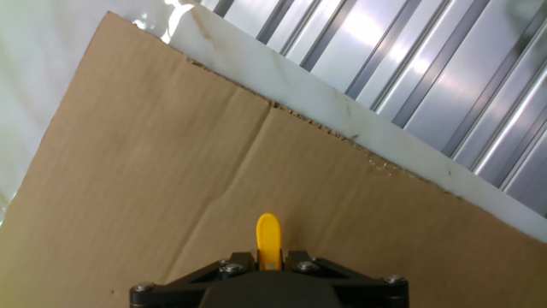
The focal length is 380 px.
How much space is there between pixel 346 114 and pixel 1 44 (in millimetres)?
289

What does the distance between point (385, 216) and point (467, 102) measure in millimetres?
99

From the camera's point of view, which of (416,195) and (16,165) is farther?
(16,165)

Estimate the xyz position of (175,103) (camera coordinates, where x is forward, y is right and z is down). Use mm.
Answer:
(293, -76, -35)

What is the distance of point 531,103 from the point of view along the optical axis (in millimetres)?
269

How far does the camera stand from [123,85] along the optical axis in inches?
11.74

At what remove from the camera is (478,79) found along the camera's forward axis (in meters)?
0.274

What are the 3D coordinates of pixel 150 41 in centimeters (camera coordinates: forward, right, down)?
(29.6, -9.6, -8.3)

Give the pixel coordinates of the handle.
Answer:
(267,239)

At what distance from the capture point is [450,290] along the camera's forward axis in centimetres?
26.6

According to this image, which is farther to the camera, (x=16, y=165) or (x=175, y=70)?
(x=16, y=165)

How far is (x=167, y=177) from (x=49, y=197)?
98 mm

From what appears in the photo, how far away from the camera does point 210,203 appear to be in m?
0.289

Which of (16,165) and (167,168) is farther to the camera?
(16,165)

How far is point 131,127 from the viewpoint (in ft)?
0.976

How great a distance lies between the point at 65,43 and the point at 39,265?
178 mm

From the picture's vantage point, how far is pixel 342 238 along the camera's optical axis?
10.88 inches

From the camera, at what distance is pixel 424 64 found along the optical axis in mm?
279
